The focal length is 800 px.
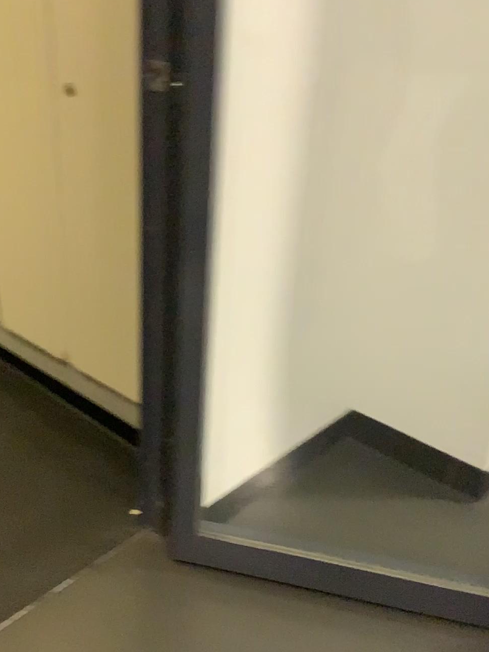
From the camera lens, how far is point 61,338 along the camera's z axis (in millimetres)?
2286

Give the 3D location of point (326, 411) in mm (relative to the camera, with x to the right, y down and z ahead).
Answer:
(244, 253, 2389)

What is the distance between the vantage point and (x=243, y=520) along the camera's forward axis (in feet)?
6.60

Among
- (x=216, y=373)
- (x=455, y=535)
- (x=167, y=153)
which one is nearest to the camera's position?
(x=167, y=153)

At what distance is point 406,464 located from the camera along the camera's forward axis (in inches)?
92.7

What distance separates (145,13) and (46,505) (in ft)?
4.07

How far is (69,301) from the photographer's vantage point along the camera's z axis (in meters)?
2.19

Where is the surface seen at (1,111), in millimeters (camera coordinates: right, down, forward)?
(-642, -564, 2130)

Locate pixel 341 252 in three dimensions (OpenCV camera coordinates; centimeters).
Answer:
(26, -20, 221)

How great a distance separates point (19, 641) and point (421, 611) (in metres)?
0.89

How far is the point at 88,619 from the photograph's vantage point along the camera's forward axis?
1732 millimetres

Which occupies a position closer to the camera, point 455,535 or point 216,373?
point 216,373

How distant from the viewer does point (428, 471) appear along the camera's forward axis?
2323mm

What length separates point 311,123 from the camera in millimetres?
1878

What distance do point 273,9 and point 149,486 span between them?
110cm

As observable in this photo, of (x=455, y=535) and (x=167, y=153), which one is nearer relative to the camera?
(x=167, y=153)

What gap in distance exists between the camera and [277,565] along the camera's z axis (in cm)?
185

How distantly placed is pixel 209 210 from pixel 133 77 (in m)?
0.30

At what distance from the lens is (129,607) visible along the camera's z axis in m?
1.77

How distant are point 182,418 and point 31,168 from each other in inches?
32.6

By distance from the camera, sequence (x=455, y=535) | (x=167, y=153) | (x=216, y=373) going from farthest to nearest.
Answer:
(x=455, y=535) > (x=216, y=373) > (x=167, y=153)

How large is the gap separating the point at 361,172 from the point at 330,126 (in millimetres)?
188
